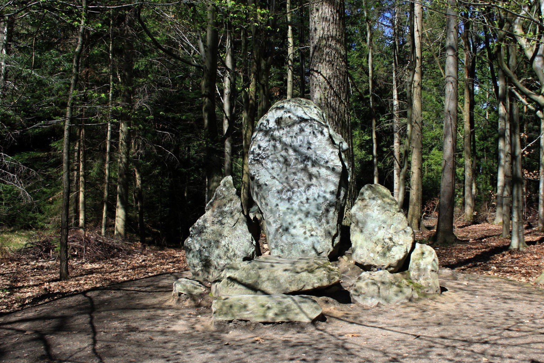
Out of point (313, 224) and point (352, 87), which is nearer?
point (313, 224)

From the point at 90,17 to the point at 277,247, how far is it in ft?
23.6

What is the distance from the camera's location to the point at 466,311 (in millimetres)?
6528

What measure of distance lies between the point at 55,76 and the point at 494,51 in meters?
10.5

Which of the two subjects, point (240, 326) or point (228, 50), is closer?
point (240, 326)

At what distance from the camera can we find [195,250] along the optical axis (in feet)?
25.2

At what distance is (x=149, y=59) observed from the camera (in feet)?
50.5

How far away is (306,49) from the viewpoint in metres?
21.4

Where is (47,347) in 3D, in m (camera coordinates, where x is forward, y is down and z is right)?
(5.62, 1.82, -2.45)

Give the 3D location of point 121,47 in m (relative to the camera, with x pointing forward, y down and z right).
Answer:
(17.09, -4.47, -5.03)

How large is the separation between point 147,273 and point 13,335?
440 centimetres

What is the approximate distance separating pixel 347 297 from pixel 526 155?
23436 millimetres

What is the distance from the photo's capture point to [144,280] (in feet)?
30.9

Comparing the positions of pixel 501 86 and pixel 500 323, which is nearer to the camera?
pixel 500 323

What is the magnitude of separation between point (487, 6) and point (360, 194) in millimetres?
3933

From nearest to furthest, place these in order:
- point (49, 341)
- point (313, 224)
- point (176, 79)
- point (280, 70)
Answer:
point (49, 341)
point (313, 224)
point (176, 79)
point (280, 70)

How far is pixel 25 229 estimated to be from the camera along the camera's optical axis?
59.3ft

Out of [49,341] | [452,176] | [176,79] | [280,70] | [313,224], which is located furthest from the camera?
[280,70]

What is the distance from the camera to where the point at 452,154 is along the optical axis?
43.1 feet

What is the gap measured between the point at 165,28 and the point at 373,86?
42.6 feet

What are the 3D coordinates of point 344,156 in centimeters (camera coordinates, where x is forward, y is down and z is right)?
(790, -40, 114)

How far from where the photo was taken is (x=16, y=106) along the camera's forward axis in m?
10.8

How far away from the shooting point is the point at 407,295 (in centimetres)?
694
